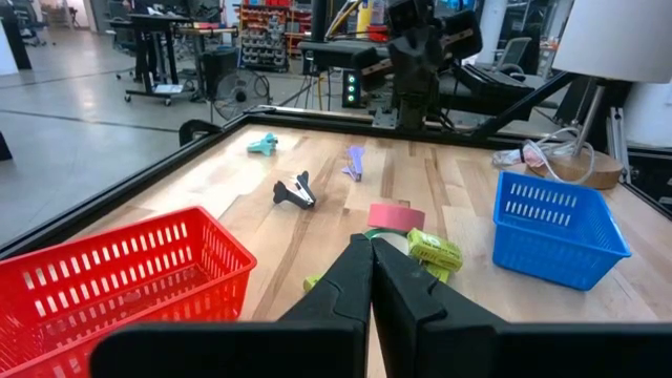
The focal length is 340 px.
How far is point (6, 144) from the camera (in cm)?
241.6
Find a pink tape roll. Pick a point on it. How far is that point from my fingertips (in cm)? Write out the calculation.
Where the fingertips would meet: pixel (370, 251), depth ≈ 11.0 cm
Pink tape roll: pixel (393, 216), depth ≈ 34.8 cm
Forward = object depth - fingertip depth = 34.8 - 11.0 = 23.8 cm
Right of the fingertips ≈ 4.5 cm
Down from the fingertips ≈ 0.6 cm
Distance = sqrt(forward^2 + right^2 + down^2) = sqrt(23.8^2 + 4.5^2 + 0.6^2) = 24.2 cm
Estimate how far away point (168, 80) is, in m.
3.60
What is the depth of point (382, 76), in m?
0.54
